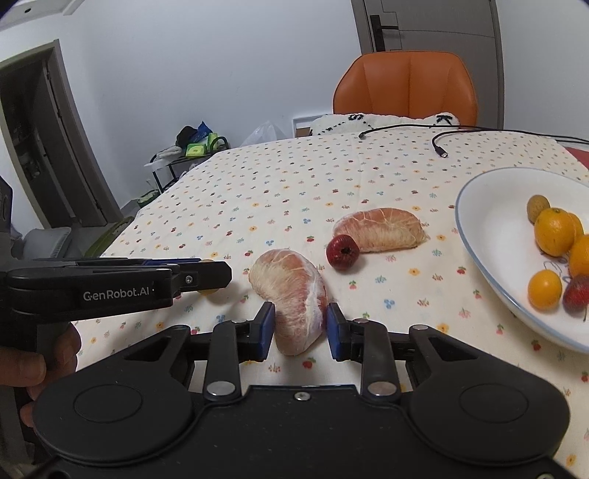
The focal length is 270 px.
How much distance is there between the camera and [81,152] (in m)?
1.890

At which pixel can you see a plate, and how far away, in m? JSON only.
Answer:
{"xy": [490, 221], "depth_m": 0.188}

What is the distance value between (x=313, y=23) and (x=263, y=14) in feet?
1.052

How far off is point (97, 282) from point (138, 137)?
2482 millimetres

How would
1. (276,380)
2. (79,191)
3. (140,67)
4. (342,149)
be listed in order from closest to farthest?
1. (276,380)
2. (342,149)
3. (140,67)
4. (79,191)

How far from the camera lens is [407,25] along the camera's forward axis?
1.111m

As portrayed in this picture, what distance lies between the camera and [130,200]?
244.3cm

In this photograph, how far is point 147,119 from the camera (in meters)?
1.838

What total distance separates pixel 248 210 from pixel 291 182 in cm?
7.2

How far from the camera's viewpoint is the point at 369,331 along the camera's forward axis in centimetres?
9.1

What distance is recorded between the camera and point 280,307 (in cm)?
14.2

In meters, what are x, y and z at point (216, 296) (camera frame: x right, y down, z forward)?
(-0.069, 0.042, 0.209)

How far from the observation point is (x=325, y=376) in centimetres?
14.1

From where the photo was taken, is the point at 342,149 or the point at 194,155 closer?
the point at 342,149

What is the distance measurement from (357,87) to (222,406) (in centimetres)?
95.3

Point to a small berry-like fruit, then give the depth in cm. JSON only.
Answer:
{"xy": [342, 251], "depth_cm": 19.8}

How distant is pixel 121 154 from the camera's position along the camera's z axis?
209.6cm

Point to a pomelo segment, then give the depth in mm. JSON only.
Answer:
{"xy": [293, 291], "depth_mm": 147}

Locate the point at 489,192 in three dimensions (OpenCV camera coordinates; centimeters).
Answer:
(16.2, -4.4, 19.7)

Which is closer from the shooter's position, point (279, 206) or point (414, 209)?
point (414, 209)
